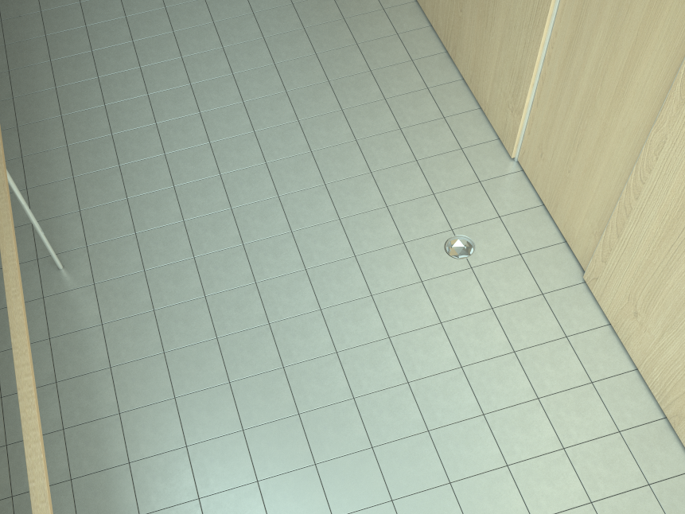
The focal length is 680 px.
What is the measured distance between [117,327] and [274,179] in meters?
1.49

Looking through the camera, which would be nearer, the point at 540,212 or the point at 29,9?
the point at 540,212

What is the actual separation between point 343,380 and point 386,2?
11.3ft

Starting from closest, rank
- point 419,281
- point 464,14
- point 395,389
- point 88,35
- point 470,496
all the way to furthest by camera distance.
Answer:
1. point 470,496
2. point 395,389
3. point 419,281
4. point 464,14
5. point 88,35

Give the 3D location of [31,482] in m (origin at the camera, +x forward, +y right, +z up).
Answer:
(2.55, -1.25, -0.88)

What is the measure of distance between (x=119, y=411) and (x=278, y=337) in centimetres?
101

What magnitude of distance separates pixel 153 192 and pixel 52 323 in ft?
3.82

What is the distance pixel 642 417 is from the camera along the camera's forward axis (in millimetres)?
3631

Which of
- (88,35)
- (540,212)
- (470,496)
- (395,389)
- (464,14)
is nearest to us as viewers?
(470,496)

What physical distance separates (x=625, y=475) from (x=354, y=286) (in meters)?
1.89

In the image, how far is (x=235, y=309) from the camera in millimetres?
4161

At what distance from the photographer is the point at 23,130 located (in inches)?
206

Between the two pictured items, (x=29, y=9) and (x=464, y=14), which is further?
(x=29, y=9)

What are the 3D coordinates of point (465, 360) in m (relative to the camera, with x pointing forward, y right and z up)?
(3.89, 0.70, -0.58)

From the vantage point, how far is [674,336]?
347cm

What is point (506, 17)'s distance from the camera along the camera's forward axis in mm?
4662

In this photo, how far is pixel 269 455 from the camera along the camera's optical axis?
3515 millimetres

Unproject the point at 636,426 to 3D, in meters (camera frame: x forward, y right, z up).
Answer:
(3.60, 1.59, -0.89)

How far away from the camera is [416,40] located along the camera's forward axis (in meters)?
5.75

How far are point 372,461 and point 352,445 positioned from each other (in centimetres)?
15

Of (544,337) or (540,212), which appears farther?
(540,212)

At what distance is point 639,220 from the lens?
3634 millimetres

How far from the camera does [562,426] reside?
3.60 metres
